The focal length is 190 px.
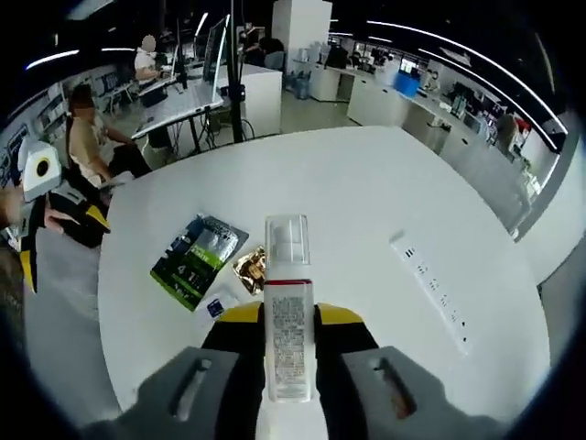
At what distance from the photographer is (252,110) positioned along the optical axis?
1.704m

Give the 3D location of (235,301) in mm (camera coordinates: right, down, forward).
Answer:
(-80, 118, 251)

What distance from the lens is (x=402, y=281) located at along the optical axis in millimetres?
282

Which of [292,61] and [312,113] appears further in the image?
[292,61]

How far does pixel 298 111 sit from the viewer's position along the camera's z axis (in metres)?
2.628

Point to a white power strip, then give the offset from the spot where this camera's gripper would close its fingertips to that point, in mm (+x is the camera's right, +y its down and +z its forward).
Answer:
(430,284), offset (248, 67, 148)

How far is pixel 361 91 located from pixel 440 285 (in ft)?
8.933

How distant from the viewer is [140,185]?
0.396 m

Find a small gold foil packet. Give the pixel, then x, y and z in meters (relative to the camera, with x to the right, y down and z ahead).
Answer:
(249, 271), at (-0.065, 0.081, 0.283)

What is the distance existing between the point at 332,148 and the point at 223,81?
122.9cm

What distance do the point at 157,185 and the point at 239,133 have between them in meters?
0.382

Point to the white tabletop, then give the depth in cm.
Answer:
(366, 183), 43.9 cm

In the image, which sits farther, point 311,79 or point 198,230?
point 311,79

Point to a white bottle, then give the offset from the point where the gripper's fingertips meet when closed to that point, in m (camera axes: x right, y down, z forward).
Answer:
(288,312), offset (-0.013, -0.005, -0.032)

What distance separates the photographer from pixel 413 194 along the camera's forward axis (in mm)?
432

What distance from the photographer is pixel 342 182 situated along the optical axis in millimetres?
432

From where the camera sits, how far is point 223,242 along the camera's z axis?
0.310m

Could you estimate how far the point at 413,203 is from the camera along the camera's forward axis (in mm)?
411

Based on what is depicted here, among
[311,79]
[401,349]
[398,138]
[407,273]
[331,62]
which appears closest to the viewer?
[401,349]

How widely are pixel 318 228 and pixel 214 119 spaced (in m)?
2.450

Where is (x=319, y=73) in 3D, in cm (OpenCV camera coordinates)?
(47.6, -252.3, 263.5)
